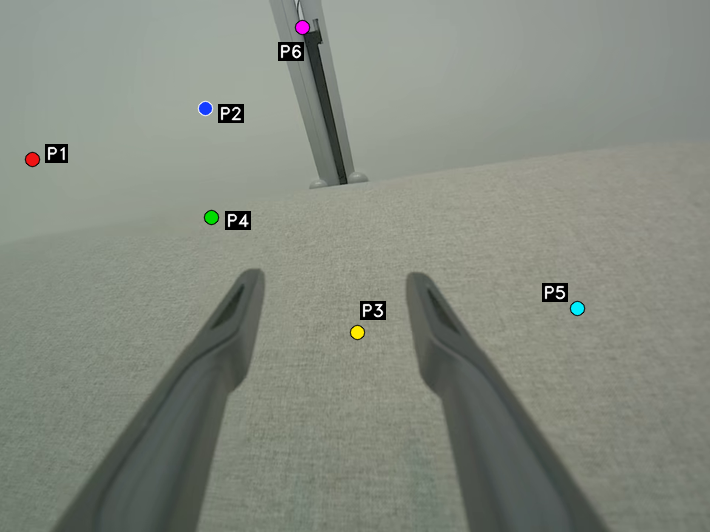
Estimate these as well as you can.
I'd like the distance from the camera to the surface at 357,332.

8.3 in

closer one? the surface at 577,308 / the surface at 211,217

the surface at 577,308

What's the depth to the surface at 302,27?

21.9 in

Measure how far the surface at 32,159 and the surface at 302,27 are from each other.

24.9 in

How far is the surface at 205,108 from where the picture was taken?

25.1 in

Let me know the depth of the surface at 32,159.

28.0 in

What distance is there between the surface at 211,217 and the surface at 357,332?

10.0 in

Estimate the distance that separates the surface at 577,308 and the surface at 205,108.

26.1 in

